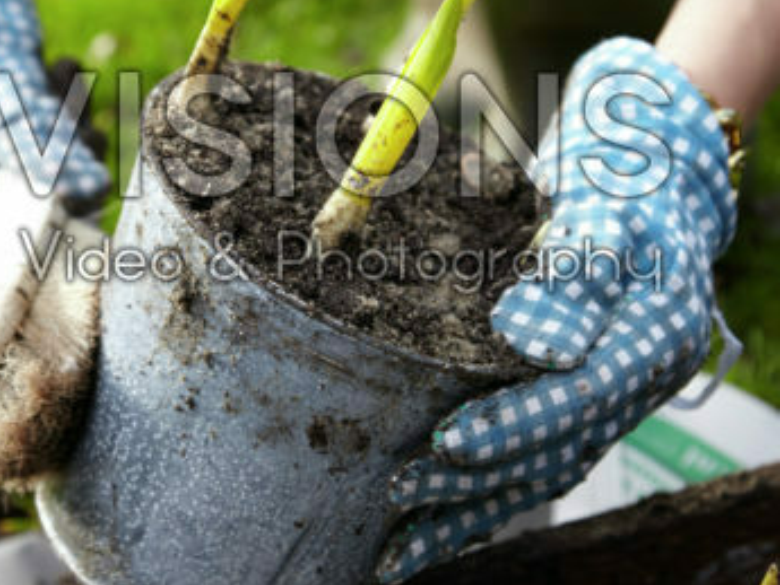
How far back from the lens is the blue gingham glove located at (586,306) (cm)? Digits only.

81.6

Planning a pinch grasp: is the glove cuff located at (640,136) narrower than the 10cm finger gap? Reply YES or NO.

YES

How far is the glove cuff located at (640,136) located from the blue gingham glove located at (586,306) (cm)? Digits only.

7.9

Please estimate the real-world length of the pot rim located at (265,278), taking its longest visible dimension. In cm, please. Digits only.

15.2

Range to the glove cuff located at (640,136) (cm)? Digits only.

86.0

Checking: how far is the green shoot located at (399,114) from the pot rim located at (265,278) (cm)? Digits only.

7.1

